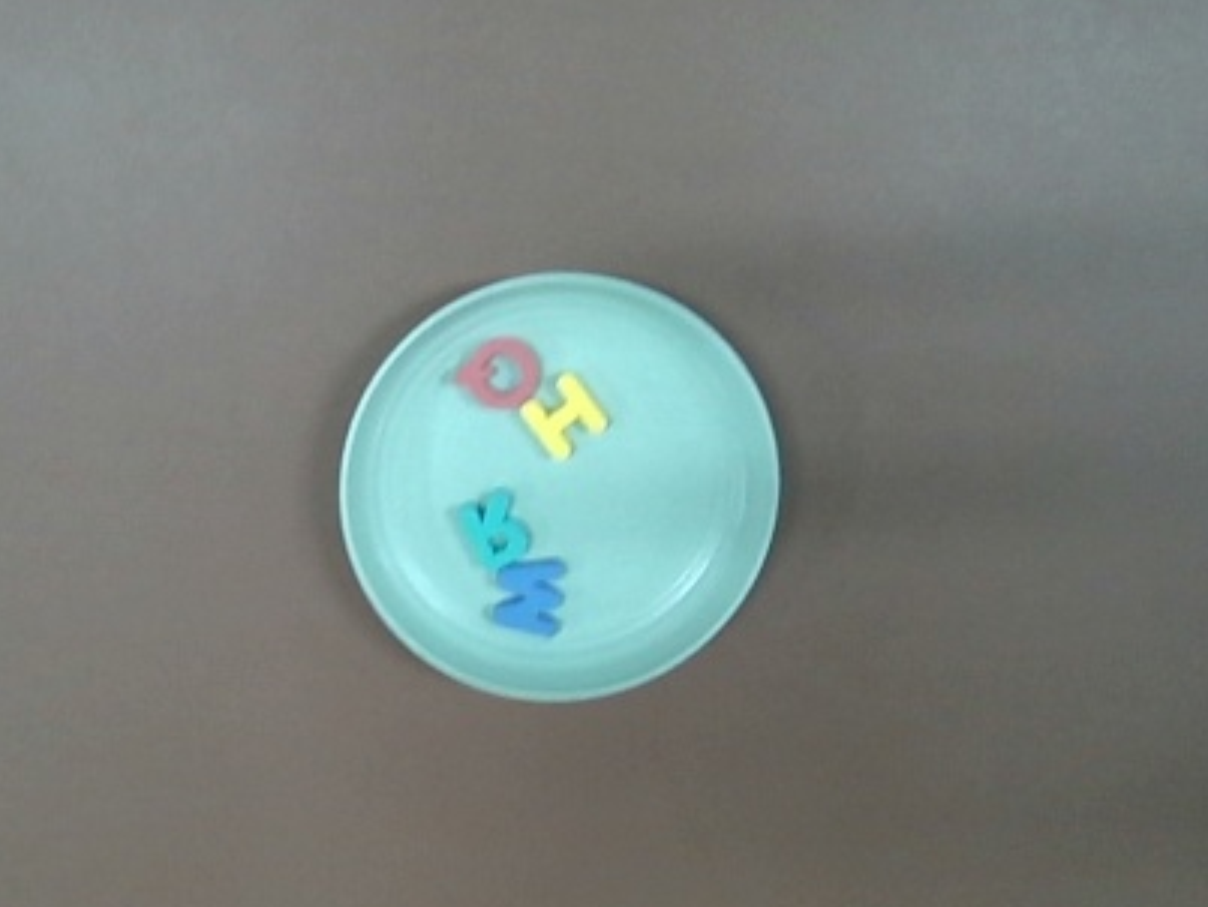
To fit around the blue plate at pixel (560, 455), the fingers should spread 20.0 centimeters.
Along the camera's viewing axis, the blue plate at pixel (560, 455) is 54.2 centimeters out.
